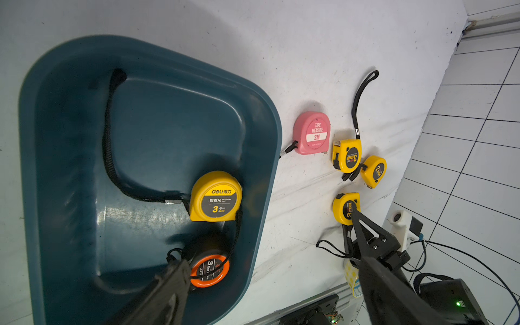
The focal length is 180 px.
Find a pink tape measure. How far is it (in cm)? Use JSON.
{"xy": [311, 130], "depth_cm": 25.7}
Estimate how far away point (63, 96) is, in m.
0.11
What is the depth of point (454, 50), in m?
0.51
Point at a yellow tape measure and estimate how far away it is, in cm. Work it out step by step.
Position in the image: (215, 201)
Opposite edges: (191, 195), (241, 198)
Apparent size = √((241 - 191)² + (198 - 195)²) = 50 px
True size ≈ 5.6 cm
Depth = focal length · true size / apparent size = 180 · 5.6 / 50 = 20.2 cm
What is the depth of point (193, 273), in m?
0.20
